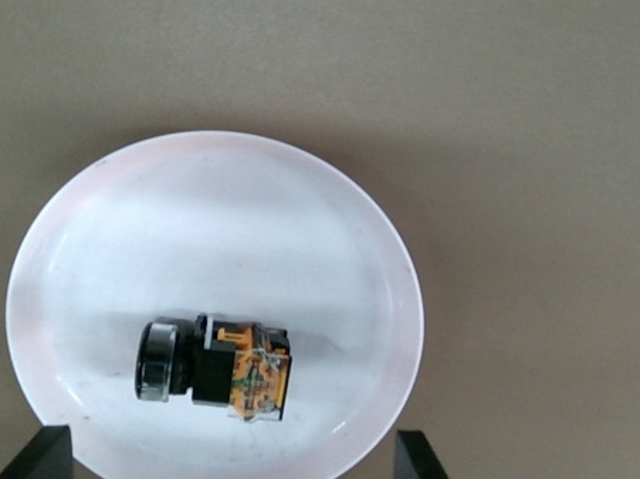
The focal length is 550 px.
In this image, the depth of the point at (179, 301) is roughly 25.6 centimeters.
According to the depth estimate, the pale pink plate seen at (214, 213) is 24.5 centimeters from the camera.
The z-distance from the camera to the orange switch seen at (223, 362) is 23.4 centimeters.
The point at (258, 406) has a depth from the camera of 24.2 centimeters.
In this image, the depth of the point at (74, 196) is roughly 22.4 centimeters.
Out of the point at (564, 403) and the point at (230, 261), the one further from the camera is the point at (564, 403).
